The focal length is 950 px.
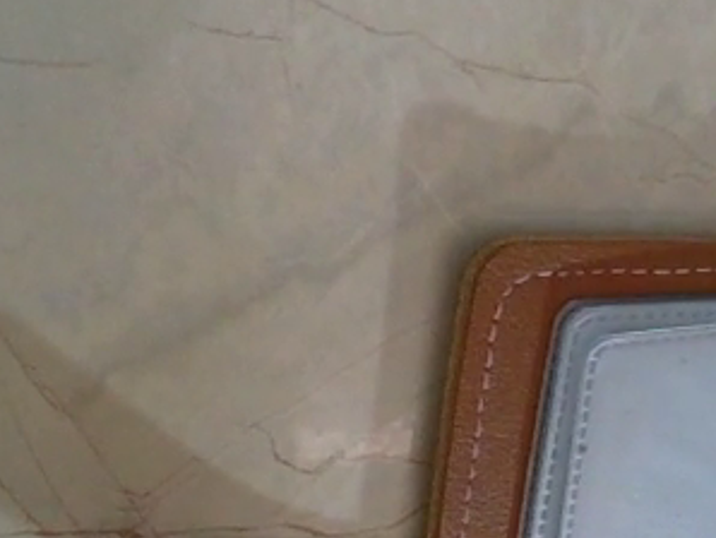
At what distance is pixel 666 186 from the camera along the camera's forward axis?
0.115m

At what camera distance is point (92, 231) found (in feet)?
0.310

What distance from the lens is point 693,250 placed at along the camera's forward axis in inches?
4.51

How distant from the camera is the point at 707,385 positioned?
11.3 centimetres

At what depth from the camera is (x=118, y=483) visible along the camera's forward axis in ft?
0.337

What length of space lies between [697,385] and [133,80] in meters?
0.072

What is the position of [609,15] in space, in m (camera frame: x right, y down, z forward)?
(0.027, -0.027, 0.106)

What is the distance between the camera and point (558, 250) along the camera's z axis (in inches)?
4.23

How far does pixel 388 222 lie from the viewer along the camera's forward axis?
104 mm

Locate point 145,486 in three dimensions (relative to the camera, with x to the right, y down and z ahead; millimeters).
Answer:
(-24, 24, 104)

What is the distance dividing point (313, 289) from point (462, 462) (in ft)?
0.091

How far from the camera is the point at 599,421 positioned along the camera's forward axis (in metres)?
0.111

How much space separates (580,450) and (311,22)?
0.058 meters

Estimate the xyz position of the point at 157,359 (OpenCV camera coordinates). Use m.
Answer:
(-0.021, 0.010, 0.100)

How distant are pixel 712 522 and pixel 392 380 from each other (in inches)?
1.83

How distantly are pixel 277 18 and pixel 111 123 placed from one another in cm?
1.9

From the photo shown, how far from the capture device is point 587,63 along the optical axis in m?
0.107
